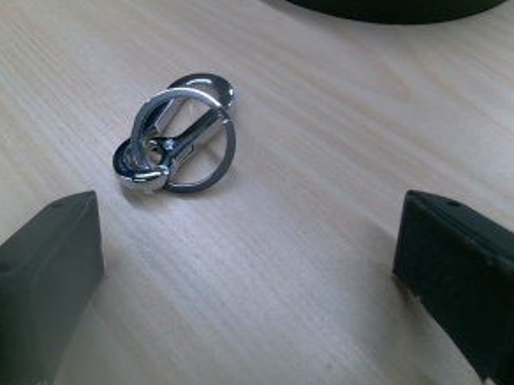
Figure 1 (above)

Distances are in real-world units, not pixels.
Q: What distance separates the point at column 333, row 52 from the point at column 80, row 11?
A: 0.102 m.
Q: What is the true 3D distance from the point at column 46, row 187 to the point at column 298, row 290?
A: 0.079 m.
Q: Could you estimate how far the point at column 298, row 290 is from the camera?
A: 0.102 m.
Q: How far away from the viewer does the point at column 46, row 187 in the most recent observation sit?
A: 0.109 m.
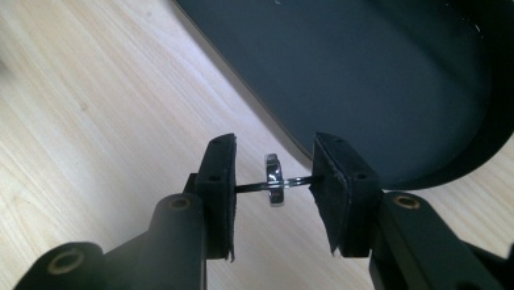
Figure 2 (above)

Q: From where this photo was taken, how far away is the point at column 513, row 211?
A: 0.194 m.
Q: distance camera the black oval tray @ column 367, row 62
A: 0.204 m.
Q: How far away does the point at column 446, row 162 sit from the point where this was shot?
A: 0.198 m.
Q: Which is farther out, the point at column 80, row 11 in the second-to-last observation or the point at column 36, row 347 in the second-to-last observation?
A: The point at column 80, row 11 in the second-to-last observation.
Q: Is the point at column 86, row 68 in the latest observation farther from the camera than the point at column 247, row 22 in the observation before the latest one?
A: Yes.
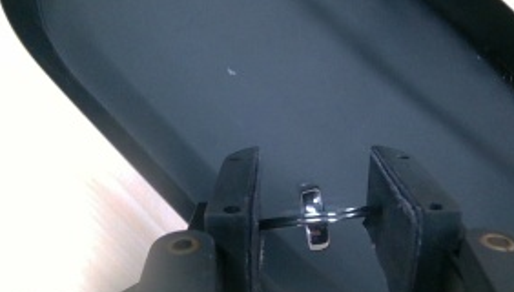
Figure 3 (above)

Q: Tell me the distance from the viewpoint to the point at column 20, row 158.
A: 0.199 m.
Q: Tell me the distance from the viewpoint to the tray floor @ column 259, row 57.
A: 0.196 m.
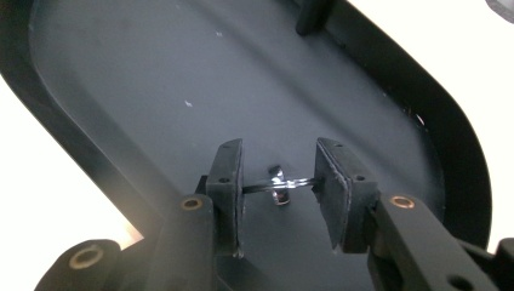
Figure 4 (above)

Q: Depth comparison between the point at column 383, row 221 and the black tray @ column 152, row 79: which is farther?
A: The black tray @ column 152, row 79.
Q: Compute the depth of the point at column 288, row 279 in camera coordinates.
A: 0.148 m.
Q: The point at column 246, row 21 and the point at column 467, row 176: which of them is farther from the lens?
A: The point at column 246, row 21.
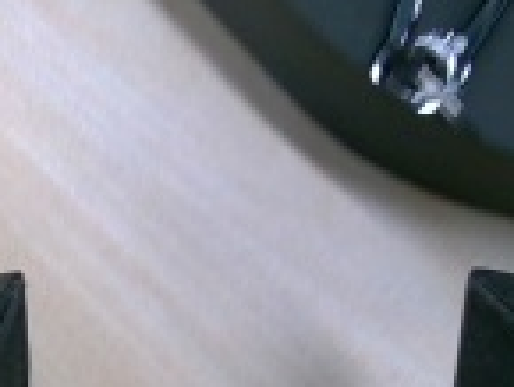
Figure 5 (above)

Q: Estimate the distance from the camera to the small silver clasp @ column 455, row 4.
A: 0.170 m.
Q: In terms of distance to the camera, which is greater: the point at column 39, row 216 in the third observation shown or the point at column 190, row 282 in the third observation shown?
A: The point at column 39, row 216 in the third observation shown.
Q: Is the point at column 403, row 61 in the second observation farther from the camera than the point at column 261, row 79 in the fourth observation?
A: Yes.
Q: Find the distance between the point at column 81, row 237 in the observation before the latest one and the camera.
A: 0.148 m.
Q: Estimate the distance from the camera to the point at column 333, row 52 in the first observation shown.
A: 0.146 m.
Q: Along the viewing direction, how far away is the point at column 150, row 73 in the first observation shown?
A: 0.134 m.
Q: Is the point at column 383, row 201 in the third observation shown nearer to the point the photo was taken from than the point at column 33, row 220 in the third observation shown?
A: Yes.
